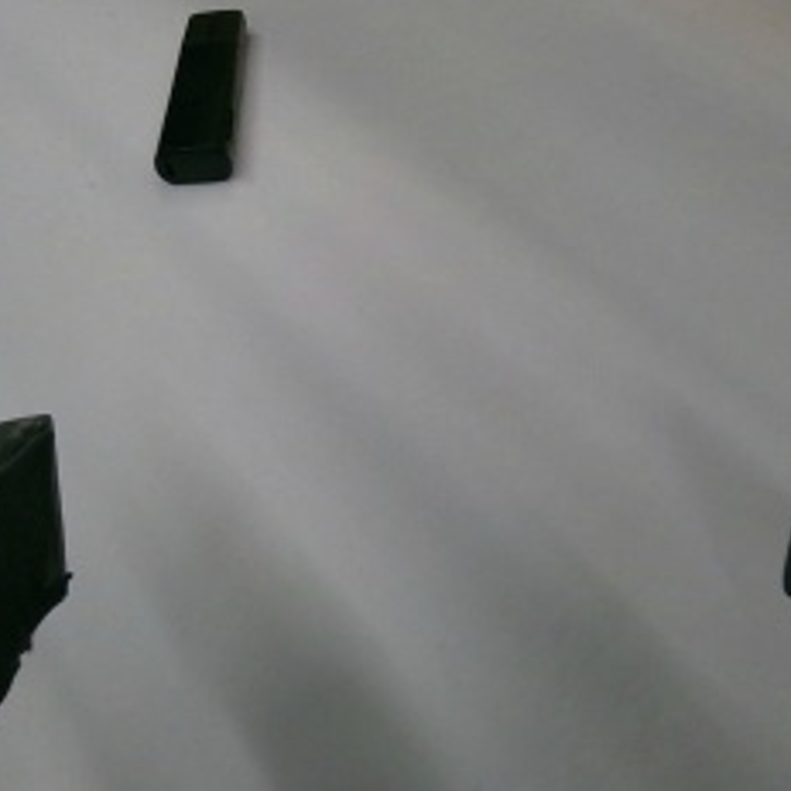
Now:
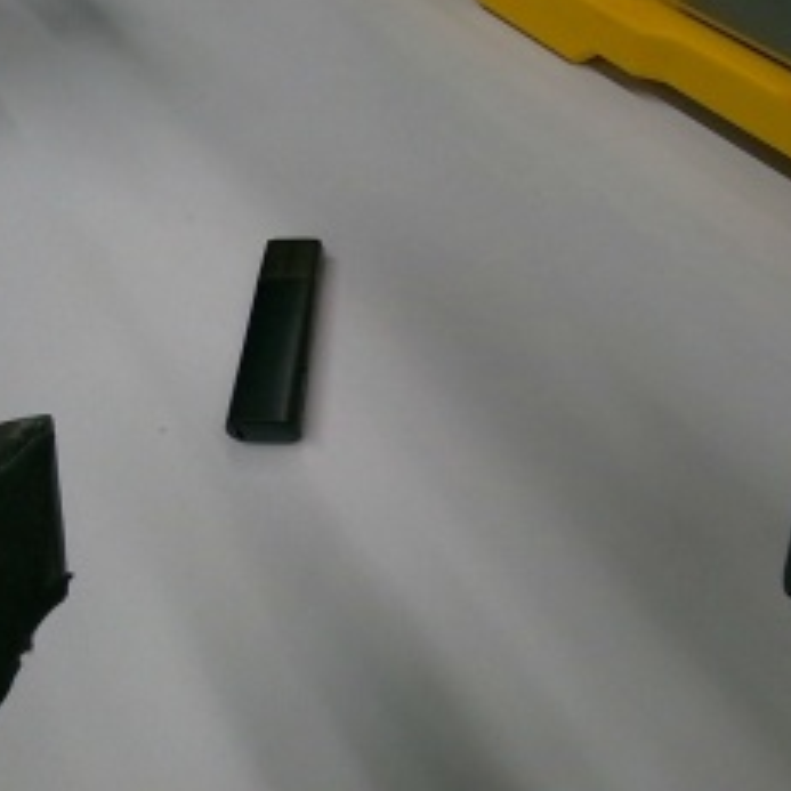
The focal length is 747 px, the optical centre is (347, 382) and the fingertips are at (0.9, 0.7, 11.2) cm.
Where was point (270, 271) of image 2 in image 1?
[193, 37]
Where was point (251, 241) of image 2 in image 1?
[174, 26]
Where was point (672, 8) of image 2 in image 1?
out of view
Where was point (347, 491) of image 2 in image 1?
[281, 213]
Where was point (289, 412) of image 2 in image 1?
[220, 138]
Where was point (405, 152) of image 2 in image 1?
out of view
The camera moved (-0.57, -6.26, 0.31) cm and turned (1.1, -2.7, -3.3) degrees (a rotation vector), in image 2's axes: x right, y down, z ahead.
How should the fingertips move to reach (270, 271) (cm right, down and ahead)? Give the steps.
In image 1: (193, 37)
Lens distortion: small
Without the rotation = (193, 37) rotated by (-1.1, 2.7, 3.3) degrees = (250, 50)
Shift in y = 50 - 271 = -221 px
Pixels from centre = 50 - 382 = -332 px
Depth = (focal length * move down - pixels from centre * move ahead) / shift = (747 * (-6.26) - (-332) * 0.31) / (-221) = (-4676.22 - (-102.92)) / (-221) = -4573.3 / (-221) = 20.7 cm
Right of the camera = (x - centre x) * depth / focal length = (270 - 347) * 20.7 / 747 = -2.1 cm
Down from the camera = (y - centre y) * depth / focal length = (271 - 382) * 20.7 / 747 = -3.1 cm
From the fingertips = (right, down, depth) - fingertips = (-2.1, -3.1, 20.7) - (0.9, 0.7, 11.2) = (-3.0, -3.8, 9.5) cm
Between the fingers? no
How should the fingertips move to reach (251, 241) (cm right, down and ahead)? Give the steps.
In image 1: (174, 26)
Lens distortion: small
Without the rotation = (174, 26) rotated by (-1.1, 2.7, 3.3) degrees = (232, 38)
Shift in y = 38 - 241 = -203 px
Pixels from centre = 38 - 382 = -344 px
Depth = (focal length * move down - pixels from centre * move ahead) / shift = (747 * (-6.26) - (-344) * 0.31) / (-203) = (-4676.22 - (-106.64)) / (-203) = -4569.58 / (-203) = 22.5 cm
Right of the camera = (x - centre x) * depth / focal length = (251 - 347) * 22.5 / 747 = -2.9 cm
Down from the camera = (y - centre y) * depth / focal length = (241 - 382) * 22.5 / 747 = -4.2 cm
From the fingertips = (right, down, depth) - fingertips = (-2.9, -4.2, 22.5) - (0.9, 0.7, 11.2) = (-3.8, -4.9, 11.3) cm
Between the fingers? no
